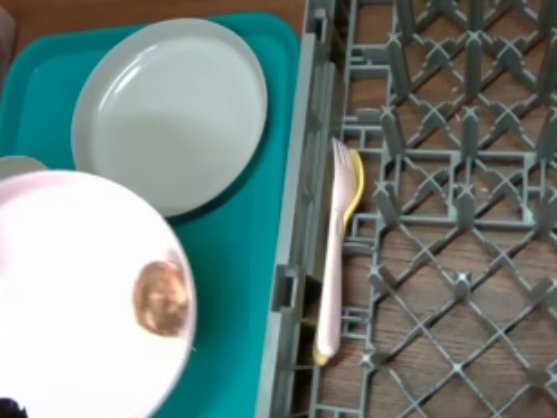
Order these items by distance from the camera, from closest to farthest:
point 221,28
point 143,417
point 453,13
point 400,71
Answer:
point 143,417 → point 400,71 → point 453,13 → point 221,28

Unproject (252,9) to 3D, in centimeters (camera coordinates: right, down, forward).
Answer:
(-2.4, -18.3, 54.4)

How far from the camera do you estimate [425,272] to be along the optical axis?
429 mm

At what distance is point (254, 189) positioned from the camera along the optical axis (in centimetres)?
49.3

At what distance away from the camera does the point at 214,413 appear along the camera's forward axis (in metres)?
0.45

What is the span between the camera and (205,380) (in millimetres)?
462

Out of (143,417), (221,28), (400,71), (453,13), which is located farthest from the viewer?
(221,28)

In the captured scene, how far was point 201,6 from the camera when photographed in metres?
0.56

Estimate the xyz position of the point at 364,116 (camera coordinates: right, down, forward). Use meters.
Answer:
(0.068, -0.073, 0.464)

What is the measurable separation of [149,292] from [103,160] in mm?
193

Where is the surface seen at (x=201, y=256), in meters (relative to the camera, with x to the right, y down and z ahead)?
(-0.063, 0.039, 0.491)

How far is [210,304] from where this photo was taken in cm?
47.7

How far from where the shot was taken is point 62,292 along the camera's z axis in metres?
0.42

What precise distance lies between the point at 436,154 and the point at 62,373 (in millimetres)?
310

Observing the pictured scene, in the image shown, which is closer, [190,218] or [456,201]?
[456,201]

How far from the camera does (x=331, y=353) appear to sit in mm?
395

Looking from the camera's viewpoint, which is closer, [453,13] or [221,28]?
[453,13]

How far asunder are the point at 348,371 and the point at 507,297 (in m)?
0.12

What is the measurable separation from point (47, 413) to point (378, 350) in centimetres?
23.1

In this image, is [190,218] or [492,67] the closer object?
[492,67]

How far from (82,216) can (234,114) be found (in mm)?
163

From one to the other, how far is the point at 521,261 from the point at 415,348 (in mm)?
98

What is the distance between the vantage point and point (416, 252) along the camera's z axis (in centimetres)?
43.3
